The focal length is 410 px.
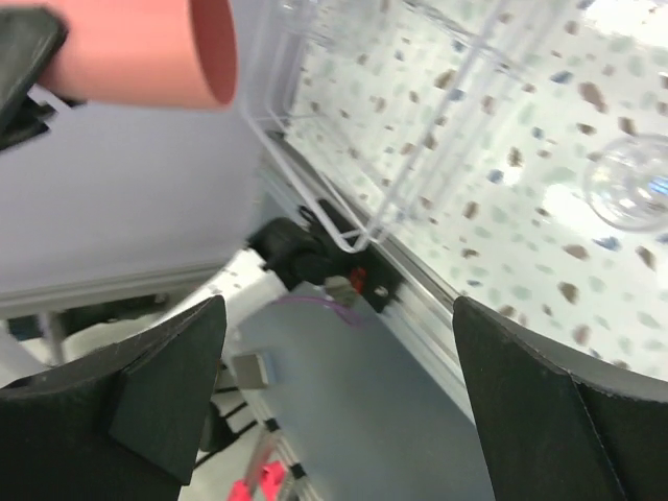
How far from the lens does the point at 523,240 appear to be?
15.96 inches

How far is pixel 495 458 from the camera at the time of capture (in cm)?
10.8

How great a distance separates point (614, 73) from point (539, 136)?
0.239 feet

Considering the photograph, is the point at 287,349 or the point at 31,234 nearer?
the point at 31,234

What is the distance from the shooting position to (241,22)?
59.5cm

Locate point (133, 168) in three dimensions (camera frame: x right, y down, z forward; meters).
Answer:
(-0.330, -0.139, 0.642)

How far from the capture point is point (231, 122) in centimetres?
69.0

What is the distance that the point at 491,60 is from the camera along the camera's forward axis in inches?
16.00

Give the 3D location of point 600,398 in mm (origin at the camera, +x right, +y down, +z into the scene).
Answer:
(41, 22, 64)

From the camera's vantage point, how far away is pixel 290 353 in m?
0.781

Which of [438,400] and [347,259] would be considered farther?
[347,259]

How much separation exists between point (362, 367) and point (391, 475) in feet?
0.524

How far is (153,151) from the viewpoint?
0.644 meters

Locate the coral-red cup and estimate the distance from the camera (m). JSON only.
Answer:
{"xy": [136, 52], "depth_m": 0.188}

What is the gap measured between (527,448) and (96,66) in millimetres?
231

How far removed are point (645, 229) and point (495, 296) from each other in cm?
15.3

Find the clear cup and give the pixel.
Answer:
(631, 182)

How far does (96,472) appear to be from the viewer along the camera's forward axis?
0.233ft

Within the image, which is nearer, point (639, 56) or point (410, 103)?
point (639, 56)
